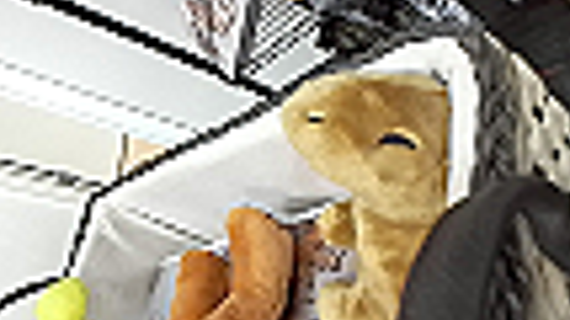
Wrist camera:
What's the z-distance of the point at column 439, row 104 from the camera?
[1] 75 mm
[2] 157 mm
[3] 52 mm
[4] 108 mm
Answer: [2]
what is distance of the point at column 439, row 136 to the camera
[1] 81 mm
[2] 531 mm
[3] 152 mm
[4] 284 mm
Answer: [3]
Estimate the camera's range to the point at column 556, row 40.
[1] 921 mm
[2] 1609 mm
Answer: [1]
